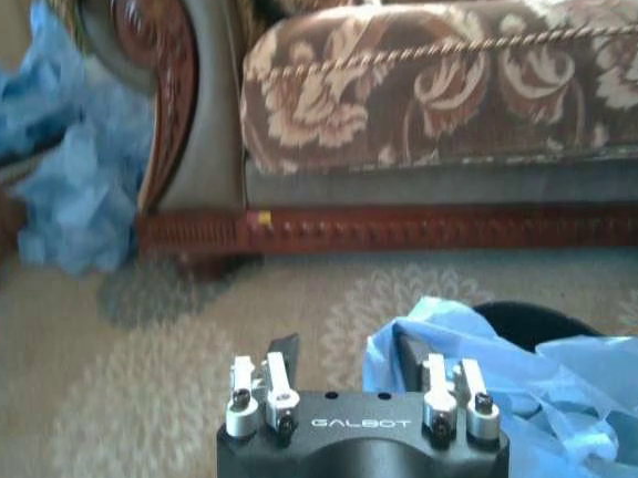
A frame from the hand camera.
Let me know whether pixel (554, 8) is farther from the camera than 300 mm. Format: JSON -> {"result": true}
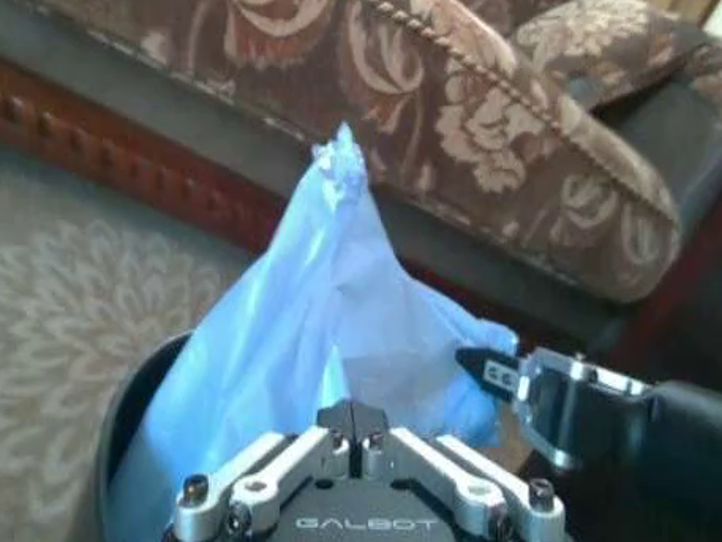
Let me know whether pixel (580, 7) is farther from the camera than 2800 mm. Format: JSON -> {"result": false}
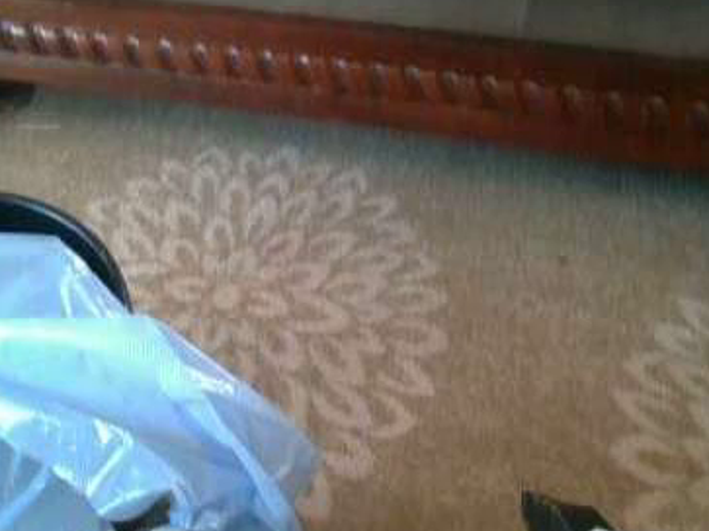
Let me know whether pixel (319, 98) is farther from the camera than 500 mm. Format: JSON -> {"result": true}
